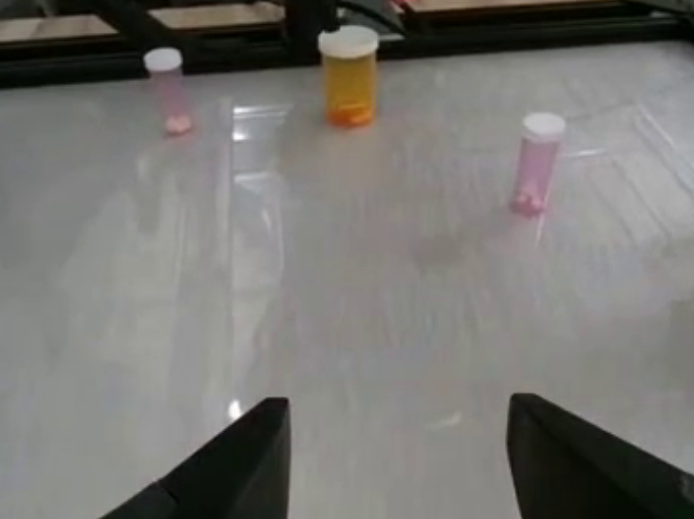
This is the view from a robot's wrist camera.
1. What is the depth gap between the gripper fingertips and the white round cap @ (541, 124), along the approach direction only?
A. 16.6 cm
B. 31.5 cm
B.
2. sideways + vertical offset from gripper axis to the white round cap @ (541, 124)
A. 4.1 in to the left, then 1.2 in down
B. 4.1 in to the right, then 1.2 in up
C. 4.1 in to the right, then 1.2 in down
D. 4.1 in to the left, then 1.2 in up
B.
